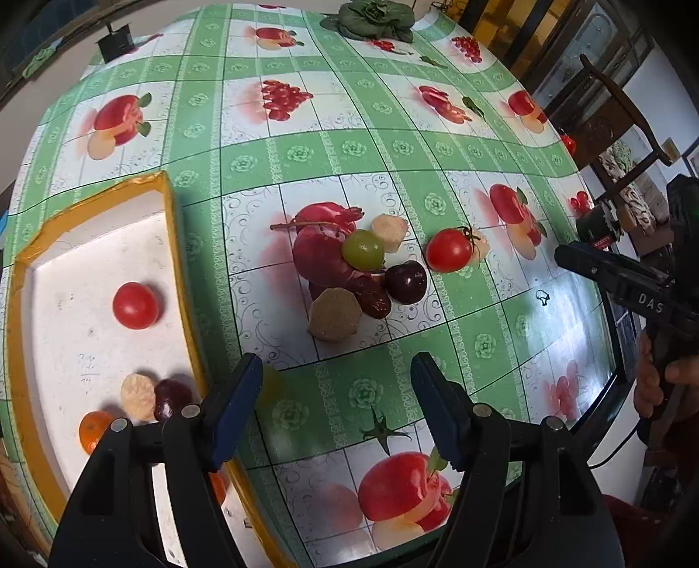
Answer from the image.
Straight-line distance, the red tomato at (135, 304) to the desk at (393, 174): 8.7 inches.
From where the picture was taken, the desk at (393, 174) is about 8.5 inches away.
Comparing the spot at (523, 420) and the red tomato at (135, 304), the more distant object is the spot at (523, 420).
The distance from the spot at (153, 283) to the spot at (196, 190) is 3.2 inches.
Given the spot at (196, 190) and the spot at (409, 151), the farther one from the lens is the spot at (409, 151).
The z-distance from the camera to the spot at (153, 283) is 6.1 inches.
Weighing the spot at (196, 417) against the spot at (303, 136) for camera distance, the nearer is the spot at (196, 417).
